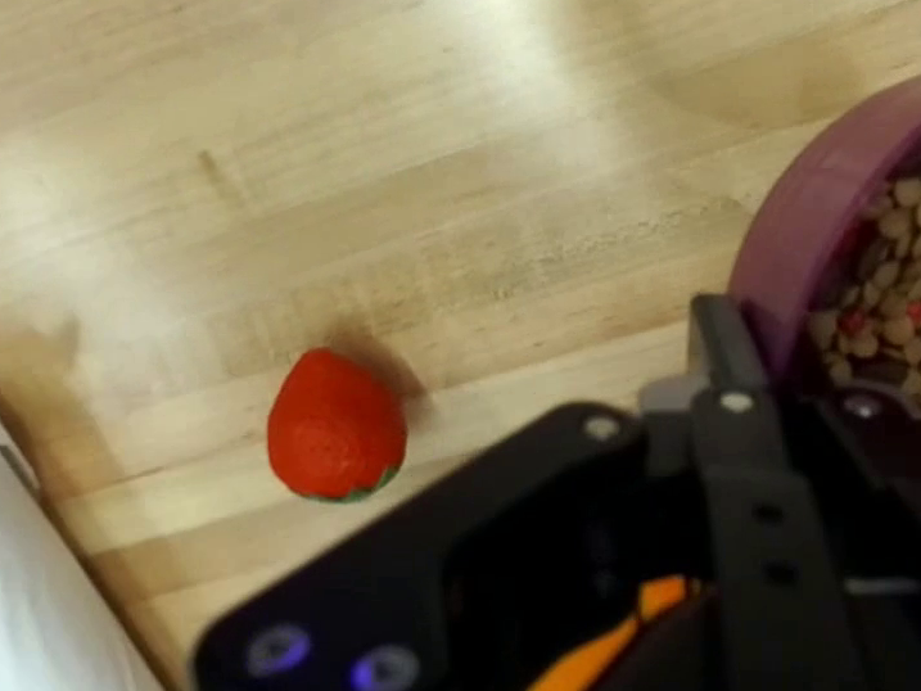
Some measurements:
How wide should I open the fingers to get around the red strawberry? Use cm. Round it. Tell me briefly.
The red strawberry is roughly 4cm across.
